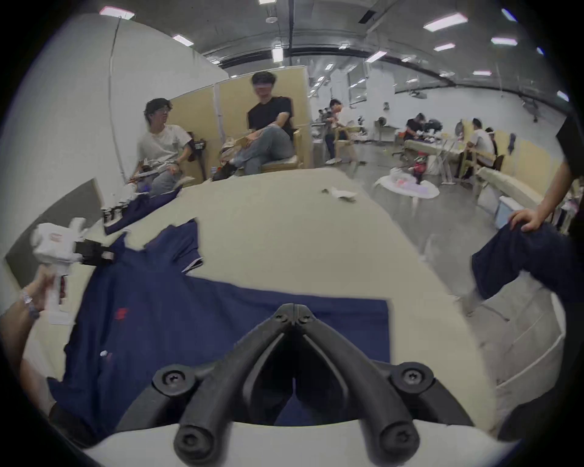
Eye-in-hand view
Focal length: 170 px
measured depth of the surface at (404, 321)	0.20 m.
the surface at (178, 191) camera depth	0.82 m.
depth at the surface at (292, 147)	1.31 m.
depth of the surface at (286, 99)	1.21 m.
